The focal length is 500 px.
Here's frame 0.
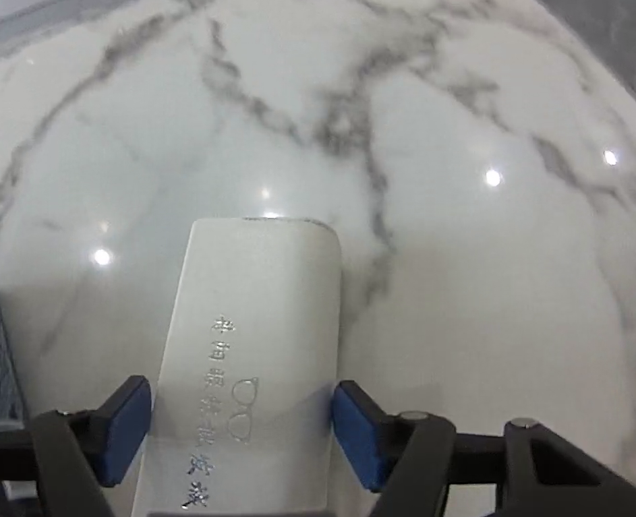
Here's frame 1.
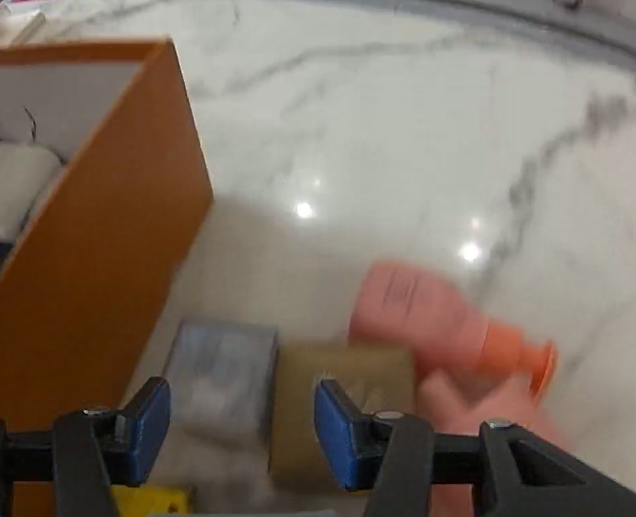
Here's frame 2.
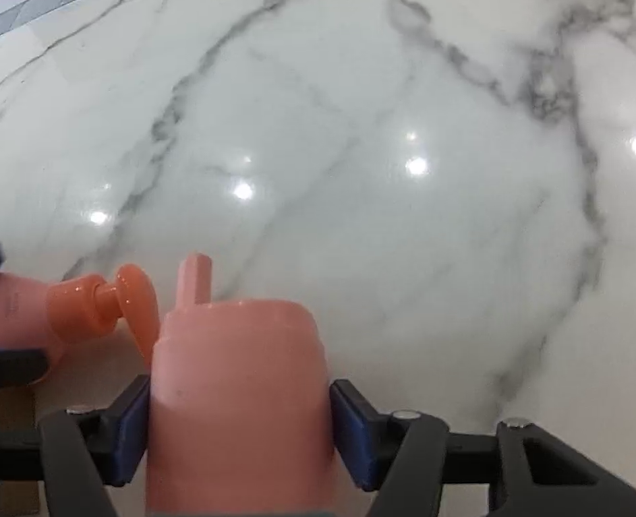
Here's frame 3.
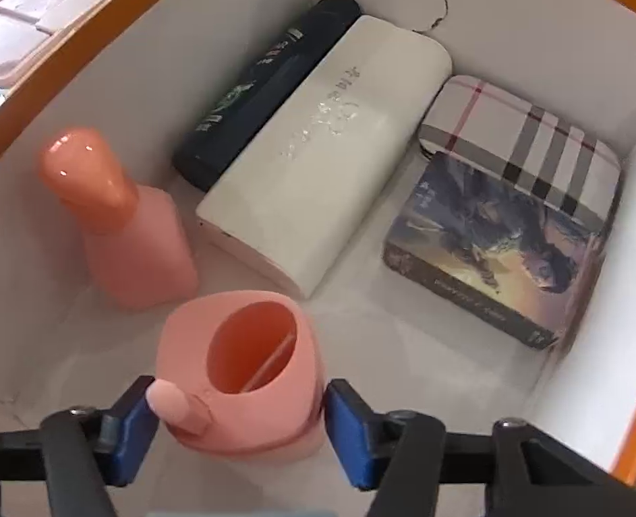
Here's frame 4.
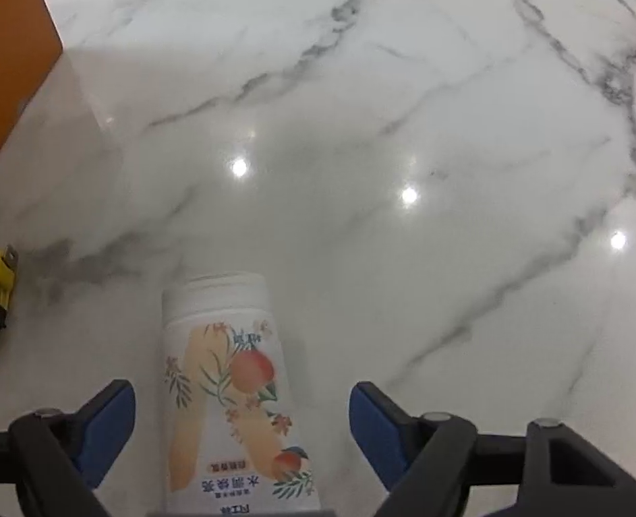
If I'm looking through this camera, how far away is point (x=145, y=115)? about 10.3 inches
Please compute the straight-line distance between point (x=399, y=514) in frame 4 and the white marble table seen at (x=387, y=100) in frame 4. about 9.4 inches
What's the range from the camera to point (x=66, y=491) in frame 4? about 2.4 inches
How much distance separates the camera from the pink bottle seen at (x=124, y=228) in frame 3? about 6.9 inches
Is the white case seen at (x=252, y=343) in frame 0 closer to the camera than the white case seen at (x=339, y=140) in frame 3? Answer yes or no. yes
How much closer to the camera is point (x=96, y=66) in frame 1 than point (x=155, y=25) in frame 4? 2.4 inches
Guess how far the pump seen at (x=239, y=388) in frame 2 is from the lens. about 4.3 inches
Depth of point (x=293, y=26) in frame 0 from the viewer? about 11.9 inches
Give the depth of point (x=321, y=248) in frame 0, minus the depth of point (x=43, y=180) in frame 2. -4.4 inches
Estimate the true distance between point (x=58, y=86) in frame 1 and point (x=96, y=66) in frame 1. about 1.6 inches
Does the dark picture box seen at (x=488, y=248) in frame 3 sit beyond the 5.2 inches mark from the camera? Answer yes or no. yes
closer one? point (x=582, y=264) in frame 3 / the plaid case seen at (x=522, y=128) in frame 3 point (x=582, y=264) in frame 3
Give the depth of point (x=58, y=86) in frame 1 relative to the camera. about 10.8 inches
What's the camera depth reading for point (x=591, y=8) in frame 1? about 44.4 inches
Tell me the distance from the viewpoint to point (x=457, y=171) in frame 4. about 9.4 inches
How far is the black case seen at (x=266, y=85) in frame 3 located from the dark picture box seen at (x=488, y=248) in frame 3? about 5.0 inches
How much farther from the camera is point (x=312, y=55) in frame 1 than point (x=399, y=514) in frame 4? 14.7 inches
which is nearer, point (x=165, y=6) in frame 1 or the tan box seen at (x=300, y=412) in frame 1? the tan box seen at (x=300, y=412) in frame 1
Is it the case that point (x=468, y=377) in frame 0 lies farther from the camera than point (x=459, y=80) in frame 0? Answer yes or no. no
